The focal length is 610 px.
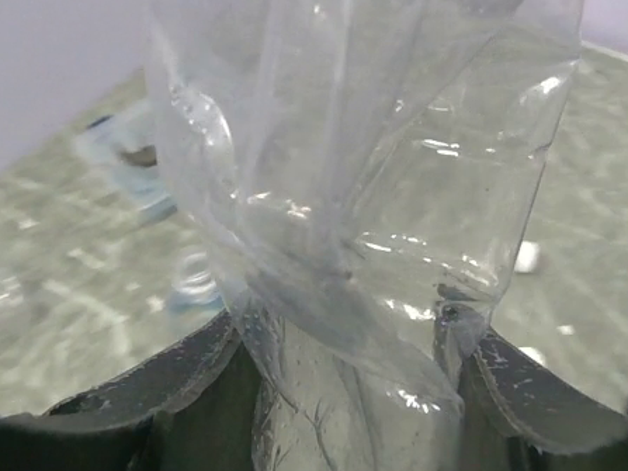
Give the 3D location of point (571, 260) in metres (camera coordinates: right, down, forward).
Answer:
(0.258, 0.025, 0.581)

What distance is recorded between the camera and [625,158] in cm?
65.6

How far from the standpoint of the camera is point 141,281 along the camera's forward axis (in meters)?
0.626

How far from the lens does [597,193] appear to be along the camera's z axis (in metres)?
0.630

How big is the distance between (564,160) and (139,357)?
1.613ft

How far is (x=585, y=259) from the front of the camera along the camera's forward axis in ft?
1.906

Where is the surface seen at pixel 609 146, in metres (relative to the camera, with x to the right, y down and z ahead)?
(0.344, -0.103, 0.668)

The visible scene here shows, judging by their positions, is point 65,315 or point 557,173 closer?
point 65,315

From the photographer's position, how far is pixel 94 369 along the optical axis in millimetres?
573

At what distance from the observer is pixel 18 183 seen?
2.385 ft

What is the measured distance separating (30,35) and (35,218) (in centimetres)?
20.4

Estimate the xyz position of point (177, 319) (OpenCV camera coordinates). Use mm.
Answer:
(-126, 79, 594)

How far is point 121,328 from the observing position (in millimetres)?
596

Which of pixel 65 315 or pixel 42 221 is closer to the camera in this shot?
pixel 65 315

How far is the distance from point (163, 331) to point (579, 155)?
485 mm

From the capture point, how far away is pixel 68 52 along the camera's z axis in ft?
2.469

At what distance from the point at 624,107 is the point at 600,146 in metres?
0.084

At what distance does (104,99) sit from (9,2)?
161mm

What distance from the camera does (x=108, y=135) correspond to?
69.8 cm

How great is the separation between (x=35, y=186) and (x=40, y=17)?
18.7 centimetres
